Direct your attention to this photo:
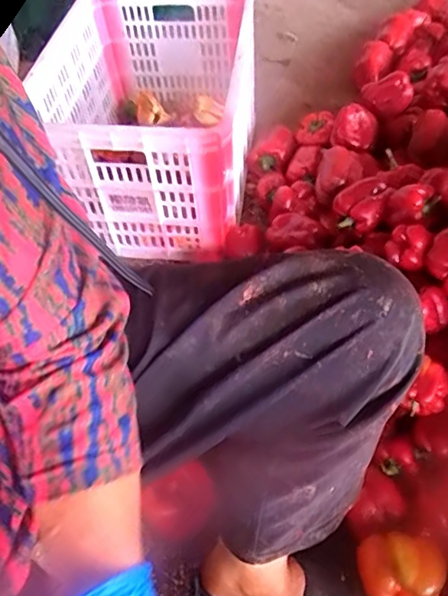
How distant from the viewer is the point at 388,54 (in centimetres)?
120.2

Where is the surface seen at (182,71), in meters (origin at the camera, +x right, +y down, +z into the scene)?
(-0.093, -0.506, 1.172)

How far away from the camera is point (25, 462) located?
328 mm

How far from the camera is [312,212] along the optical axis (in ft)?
3.013

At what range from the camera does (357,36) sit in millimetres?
1365

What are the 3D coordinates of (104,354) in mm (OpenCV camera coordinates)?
(-78, 37, 339)

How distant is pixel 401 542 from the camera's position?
1.846ft

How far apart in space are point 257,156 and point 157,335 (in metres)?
0.765

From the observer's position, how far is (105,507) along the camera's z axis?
0.299 metres

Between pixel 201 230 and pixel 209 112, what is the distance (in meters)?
0.373

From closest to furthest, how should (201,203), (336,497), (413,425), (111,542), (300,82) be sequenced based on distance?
(111,542) → (336,497) → (413,425) → (201,203) → (300,82)

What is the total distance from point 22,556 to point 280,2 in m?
1.578

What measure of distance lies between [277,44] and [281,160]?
1.673ft

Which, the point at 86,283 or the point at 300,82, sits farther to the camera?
the point at 300,82

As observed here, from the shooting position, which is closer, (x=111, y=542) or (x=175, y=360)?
(x=111, y=542)

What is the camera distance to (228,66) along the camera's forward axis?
1143 millimetres

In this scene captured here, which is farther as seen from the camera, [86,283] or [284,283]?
[284,283]

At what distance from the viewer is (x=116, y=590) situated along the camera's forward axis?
273mm

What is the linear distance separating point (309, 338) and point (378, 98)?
0.859 metres

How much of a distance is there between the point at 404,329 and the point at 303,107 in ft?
3.053

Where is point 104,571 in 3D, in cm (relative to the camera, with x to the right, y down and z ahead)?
(-6.5, 14.8, 28.1)

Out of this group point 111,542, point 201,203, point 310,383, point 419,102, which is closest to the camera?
point 111,542

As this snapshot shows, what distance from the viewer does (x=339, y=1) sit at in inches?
58.62
